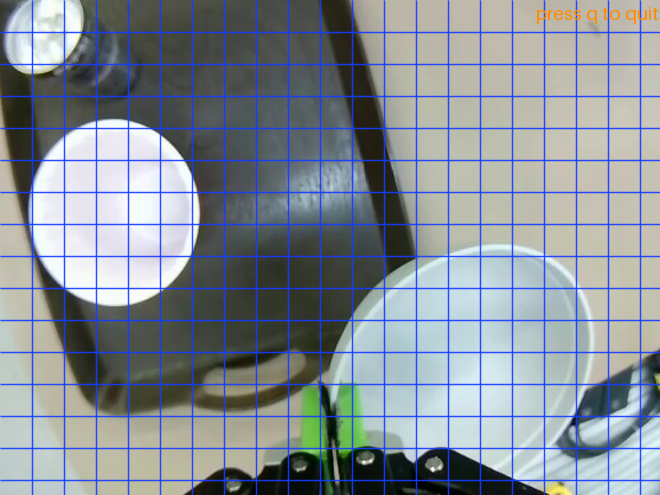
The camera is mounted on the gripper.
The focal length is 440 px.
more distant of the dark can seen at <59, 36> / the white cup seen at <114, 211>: white cup
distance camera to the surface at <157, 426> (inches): 13
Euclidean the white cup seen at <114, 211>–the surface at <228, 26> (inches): 7
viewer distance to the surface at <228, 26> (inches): 12
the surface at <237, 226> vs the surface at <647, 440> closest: surface at <237, 226>
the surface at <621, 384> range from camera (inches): 22
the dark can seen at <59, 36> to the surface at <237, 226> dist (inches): 7
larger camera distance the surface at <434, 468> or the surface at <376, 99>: surface at <376, 99>
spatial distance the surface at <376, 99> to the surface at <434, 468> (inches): 11
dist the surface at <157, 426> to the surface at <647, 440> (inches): 32
